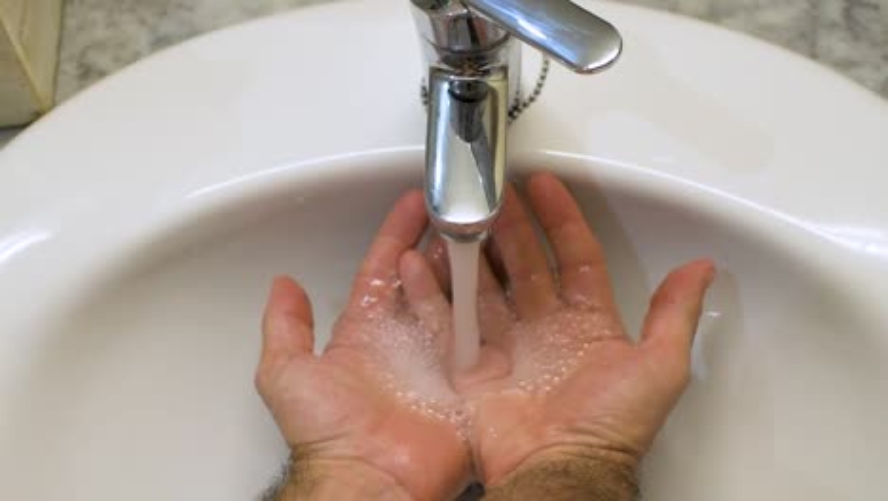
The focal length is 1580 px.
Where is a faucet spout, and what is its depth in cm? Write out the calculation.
Pixel: (465, 150)
Edge pixels: (462, 240), (469, 76)
Size in the image = √((469 − 462)² + (240 − 76)²) = 164 px
Real size ≈ 8.5 cm
Depth = focal length × real size / size in the image = 1580 × 8.5 / 164 = 81.9 cm
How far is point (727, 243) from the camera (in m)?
0.927
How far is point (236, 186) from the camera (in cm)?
93.0
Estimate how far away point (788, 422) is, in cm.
93.4
